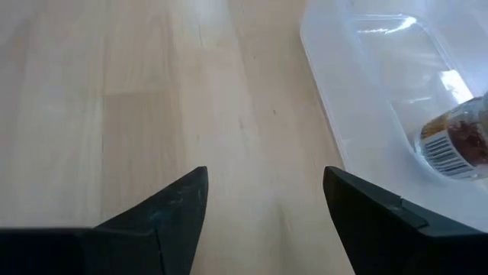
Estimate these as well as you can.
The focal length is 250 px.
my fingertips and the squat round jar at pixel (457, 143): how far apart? ~11.1 centimetres
